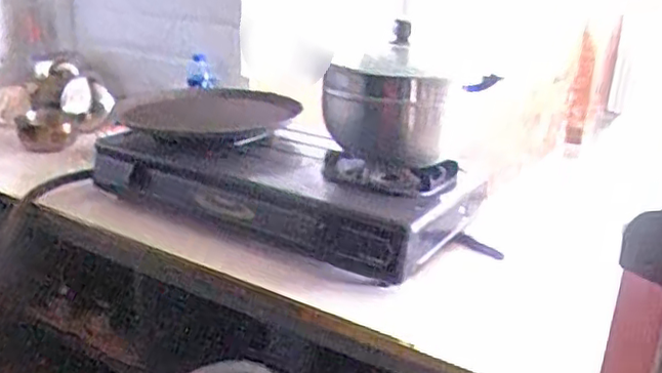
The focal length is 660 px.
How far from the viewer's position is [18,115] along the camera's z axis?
5.294 ft

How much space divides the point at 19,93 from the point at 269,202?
1009 millimetres

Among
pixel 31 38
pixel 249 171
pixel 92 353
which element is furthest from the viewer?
pixel 31 38

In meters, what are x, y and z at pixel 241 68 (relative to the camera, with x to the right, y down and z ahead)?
(-0.214, -0.282, 1.583)

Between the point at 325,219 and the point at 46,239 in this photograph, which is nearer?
the point at 325,219

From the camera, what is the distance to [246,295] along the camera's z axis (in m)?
1.06

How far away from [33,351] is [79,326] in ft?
0.33

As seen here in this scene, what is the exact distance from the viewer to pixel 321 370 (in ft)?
3.38

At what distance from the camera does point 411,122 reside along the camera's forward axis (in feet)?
3.45

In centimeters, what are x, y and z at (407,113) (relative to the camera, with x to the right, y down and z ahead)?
(11.9, -11.5, 103.8)

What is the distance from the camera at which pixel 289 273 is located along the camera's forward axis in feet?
3.62

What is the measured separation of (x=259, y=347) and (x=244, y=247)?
0.17m

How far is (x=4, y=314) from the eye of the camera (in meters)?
1.29

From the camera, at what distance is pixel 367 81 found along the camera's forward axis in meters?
1.03

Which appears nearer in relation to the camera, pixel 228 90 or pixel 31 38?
pixel 228 90

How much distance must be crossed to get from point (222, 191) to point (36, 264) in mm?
437

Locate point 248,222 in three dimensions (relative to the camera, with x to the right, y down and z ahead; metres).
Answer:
(-0.140, 0.062, 1.127)

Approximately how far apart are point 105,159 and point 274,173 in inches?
14.64

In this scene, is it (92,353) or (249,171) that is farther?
(92,353)

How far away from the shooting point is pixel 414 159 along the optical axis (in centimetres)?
115.2

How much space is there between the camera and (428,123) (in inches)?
41.58

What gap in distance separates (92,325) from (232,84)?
0.64m

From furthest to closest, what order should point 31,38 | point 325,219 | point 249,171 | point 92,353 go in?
point 31,38 > point 92,353 > point 249,171 > point 325,219
